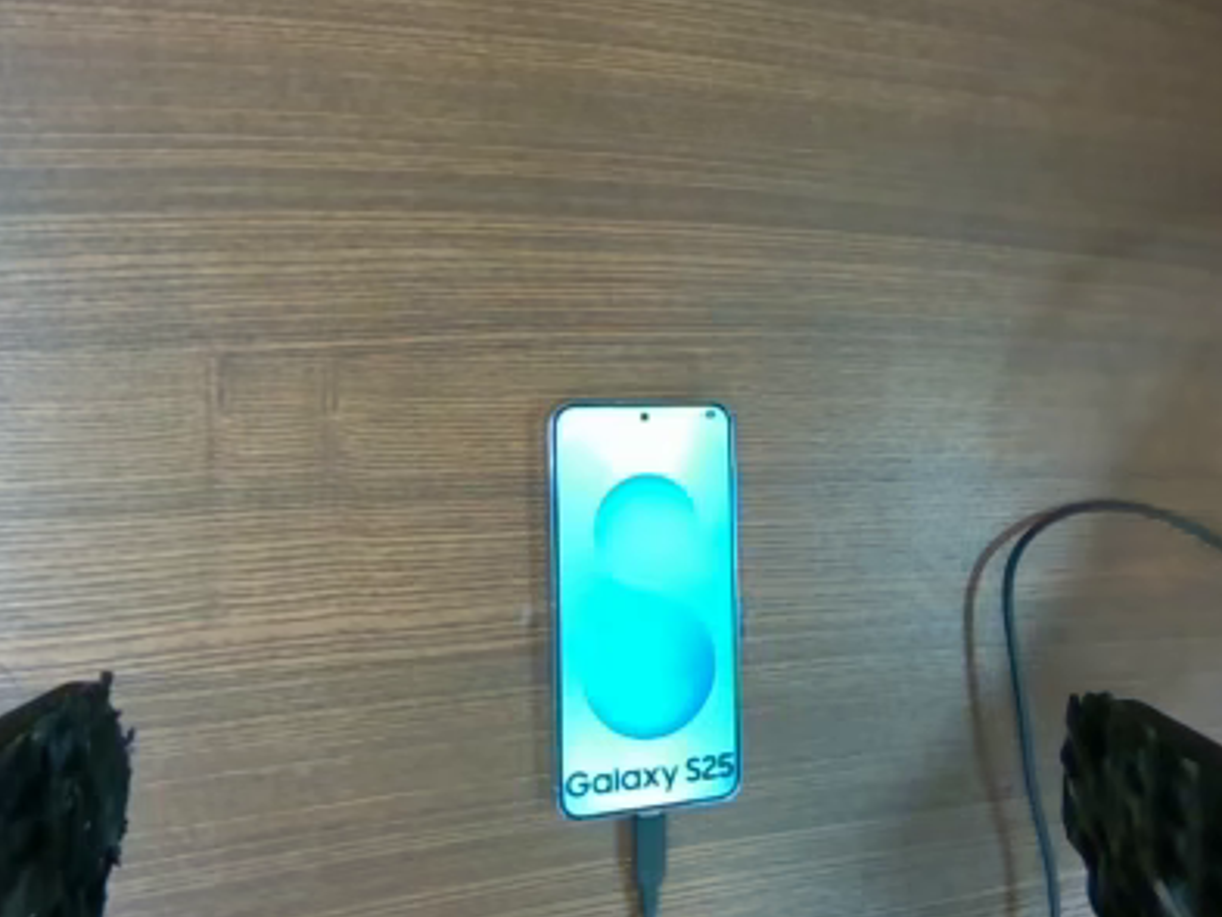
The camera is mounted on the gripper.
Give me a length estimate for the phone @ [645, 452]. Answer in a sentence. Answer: My estimate is 14.6 centimeters.
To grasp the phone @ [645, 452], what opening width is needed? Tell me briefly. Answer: Approximately 6.9 centimeters.
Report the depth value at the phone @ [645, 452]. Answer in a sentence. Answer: It's 36.7 centimeters away.
